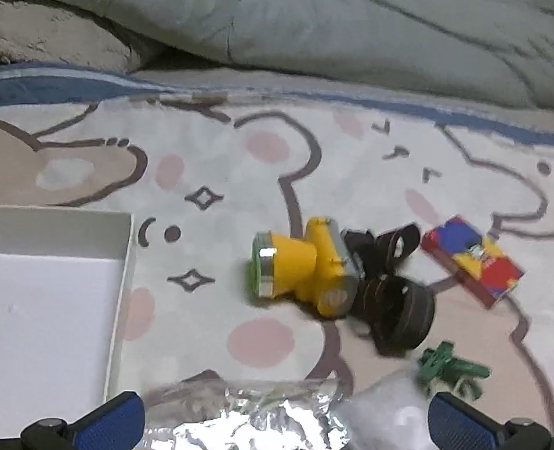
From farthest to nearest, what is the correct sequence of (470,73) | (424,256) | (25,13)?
(470,73)
(25,13)
(424,256)

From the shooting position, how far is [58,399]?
220 millimetres

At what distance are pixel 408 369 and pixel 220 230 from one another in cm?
18.9

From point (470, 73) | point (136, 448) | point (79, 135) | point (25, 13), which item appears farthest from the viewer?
point (470, 73)

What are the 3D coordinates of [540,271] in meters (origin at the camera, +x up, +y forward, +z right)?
(-0.037, 0.376, 0.263)

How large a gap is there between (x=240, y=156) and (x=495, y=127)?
36.3 centimetres

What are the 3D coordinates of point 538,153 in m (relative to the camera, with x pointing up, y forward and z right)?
(0.114, 0.524, 0.360)

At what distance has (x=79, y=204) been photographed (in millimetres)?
365

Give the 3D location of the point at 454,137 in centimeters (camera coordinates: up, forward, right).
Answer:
(11.0, 48.2, 20.9)

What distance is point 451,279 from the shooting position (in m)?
0.350

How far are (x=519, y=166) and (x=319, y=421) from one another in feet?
1.340

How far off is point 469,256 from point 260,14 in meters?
0.430

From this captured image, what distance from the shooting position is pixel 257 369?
271 millimetres

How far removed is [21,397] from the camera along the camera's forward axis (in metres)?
0.216

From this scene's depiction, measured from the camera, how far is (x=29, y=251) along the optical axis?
310 mm

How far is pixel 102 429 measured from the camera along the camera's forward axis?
0.323 feet

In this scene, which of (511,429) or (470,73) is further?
(470,73)

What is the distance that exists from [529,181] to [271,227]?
0.322 metres

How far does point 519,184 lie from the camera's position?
0.447m

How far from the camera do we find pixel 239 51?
59.4 centimetres

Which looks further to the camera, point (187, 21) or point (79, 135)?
point (187, 21)

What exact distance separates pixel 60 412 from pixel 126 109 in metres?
0.349
